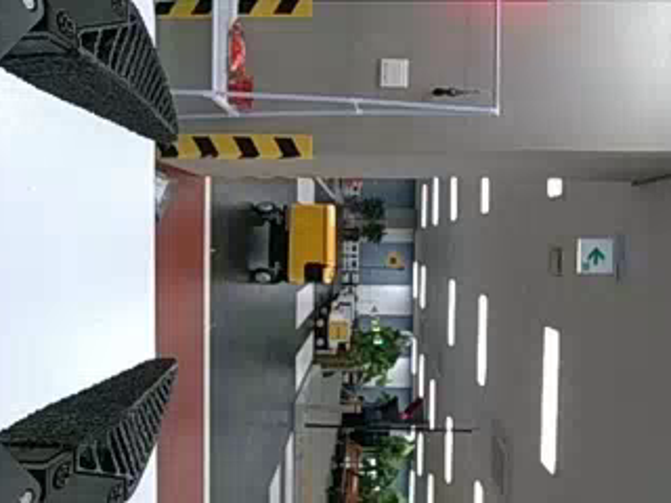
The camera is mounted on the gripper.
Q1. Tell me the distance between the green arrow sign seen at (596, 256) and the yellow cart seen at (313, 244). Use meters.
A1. Approximately 2.25 m.

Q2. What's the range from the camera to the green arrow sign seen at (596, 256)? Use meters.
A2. Approximately 2.83 m.

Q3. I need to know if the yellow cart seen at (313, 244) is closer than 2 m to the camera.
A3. No.

